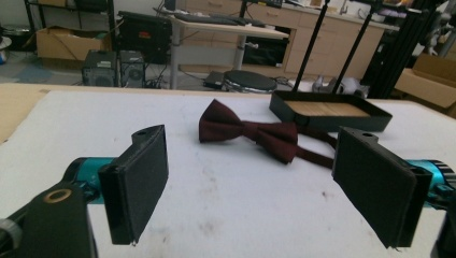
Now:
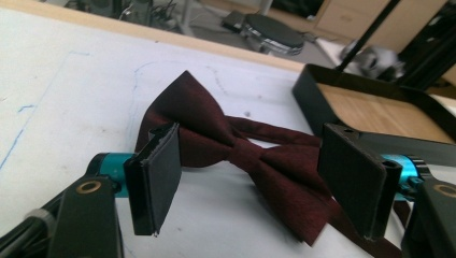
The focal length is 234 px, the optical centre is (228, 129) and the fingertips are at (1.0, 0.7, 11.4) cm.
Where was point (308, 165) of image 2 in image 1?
[281, 128]
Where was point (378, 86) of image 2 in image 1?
[322, 96]
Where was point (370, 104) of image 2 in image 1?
[319, 107]
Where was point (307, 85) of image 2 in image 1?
[276, 102]
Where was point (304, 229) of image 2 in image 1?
[286, 156]
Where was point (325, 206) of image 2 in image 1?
[294, 146]
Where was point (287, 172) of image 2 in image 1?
[272, 133]
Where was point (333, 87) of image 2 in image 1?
[294, 101]
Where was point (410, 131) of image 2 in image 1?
[340, 114]
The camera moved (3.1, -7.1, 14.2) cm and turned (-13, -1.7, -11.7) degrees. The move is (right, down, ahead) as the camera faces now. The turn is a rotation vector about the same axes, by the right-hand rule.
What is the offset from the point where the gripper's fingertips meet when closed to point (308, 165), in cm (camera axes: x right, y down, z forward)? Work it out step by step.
Match in image 1: (281, 128)
Lens distortion: small
With the camera's turn undone = (281, 128) rotated by (13, 1.7, 11.7) degrees = (294, 86)
Disparity in y = 86 - 165 = -79 px
Pixels from centre = 86 - 129 = -43 px
Depth = (focal length * move down - pixels from centre * move ahead) / disparity = (234 * (-7.1) - (-43) * 14.2) / (-79) = (-1661.4 - (-610.6)) / (-79) = -1050.8 / (-79) = 13.3 cm
Right of the camera = (x - centre x) * depth / focal length = (308 - 228) * 13.3 / 234 = 4.5 cm
Down from the camera = (y - centre y) * depth / focal length = (165 - 129) * 13.3 / 234 = 2.0 cm
From the fingertips = (right, down, depth) - fingertips = (4.5, 2.0, 13.3) - (1.0, 0.7, 11.4) = (3.5, 1.3, 1.9) cm
Would closing now pinch that exact spot? no
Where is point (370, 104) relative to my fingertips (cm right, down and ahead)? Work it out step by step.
Match in image 1: (319, 107)
Lens distortion: small
With the camera's turn undone = (319, 107) rotated by (13, 1.7, 11.7) degrees = (339, 72)
Disparity in y = 72 - 104 = -32 px
Pixels from centre = 72 - 129 = -57 px
Depth = (focal length * move down - pixels from centre * move ahead) / disparity = (234 * (-7.1) - (-57) * 14.2) / (-32) = (-1661.4 - (-809.4)) / (-32) = -852 / (-32) = 26.6 cm
Right of the camera ≈ 16.3 cm
Down from the camera ≈ -2.8 cm
From the fingertips = (right, down, depth) - fingertips = (16.3, -2.8, 26.6) - (1.0, 0.7, 11.4) = (15.3, -3.5, 15.2) cm
Would closing now pinch that exact spot? no
